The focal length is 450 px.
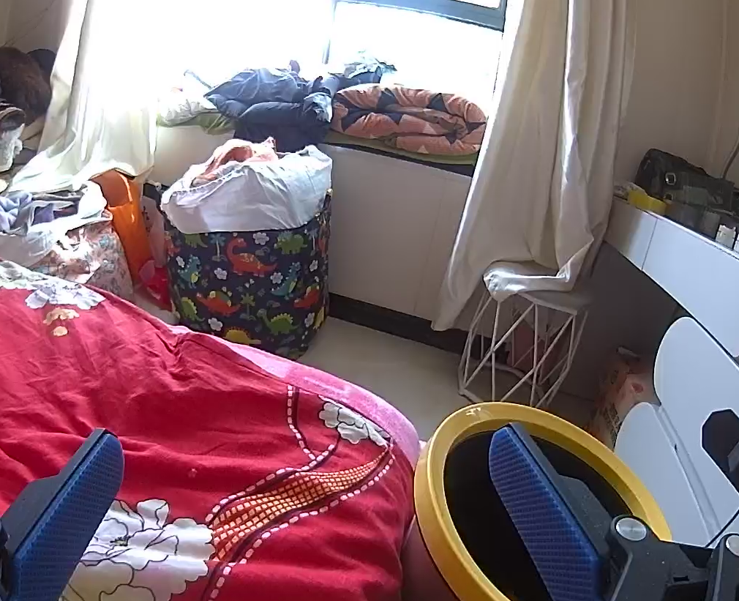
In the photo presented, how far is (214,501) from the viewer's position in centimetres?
28.8

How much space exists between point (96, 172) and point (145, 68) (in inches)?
19.11

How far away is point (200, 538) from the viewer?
0.252 metres

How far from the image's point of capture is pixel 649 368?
117.1 centimetres

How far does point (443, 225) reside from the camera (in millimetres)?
1526

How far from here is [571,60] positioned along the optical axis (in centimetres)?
104.6

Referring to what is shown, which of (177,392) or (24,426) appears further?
(177,392)

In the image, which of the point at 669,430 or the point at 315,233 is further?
the point at 315,233

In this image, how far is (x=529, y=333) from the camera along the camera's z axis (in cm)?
147.2

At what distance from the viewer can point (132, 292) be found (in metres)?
1.498

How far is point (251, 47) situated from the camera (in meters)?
1.901

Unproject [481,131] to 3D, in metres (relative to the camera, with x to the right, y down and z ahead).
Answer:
(0.386, -0.560, 1.408)

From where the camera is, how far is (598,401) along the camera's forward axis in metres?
1.262

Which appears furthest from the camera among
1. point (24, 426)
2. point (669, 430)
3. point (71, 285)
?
point (669, 430)

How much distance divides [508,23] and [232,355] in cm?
134.1

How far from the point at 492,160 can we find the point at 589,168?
29.6 cm

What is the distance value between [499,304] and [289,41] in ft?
5.576

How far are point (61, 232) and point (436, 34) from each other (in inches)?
72.69

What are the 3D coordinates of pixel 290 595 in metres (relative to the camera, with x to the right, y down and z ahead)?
(-0.042, 0.181, 0.231)

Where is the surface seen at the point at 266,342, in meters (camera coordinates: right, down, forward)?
(-0.312, 0.129, 1.346)

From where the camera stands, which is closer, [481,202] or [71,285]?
[71,285]

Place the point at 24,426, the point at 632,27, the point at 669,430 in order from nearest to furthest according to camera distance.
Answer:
the point at 24,426 < the point at 669,430 < the point at 632,27

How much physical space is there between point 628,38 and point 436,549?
58.69 inches
